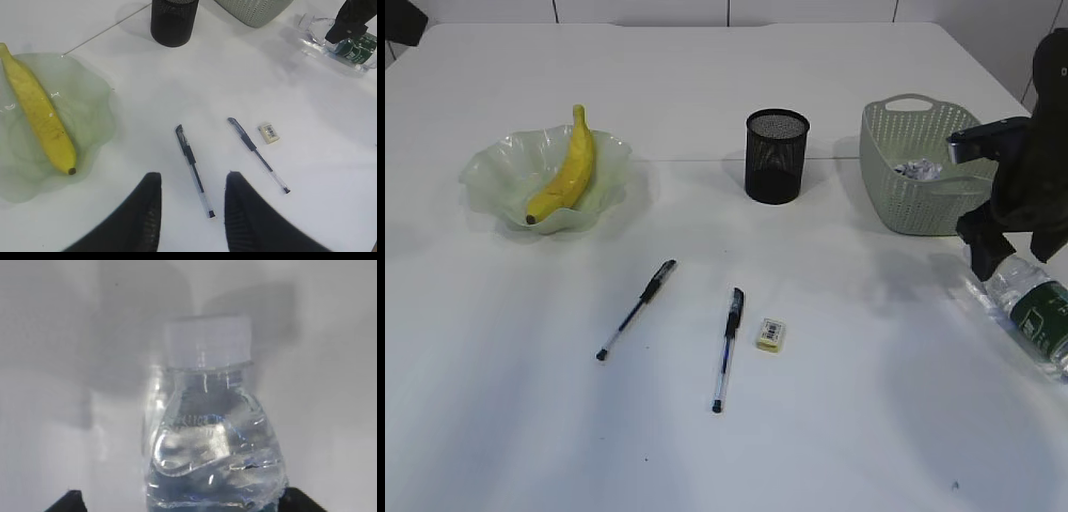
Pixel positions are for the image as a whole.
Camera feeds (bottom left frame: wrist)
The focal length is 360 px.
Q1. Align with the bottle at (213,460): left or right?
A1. right

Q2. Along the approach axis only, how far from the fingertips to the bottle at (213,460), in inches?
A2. 0.6

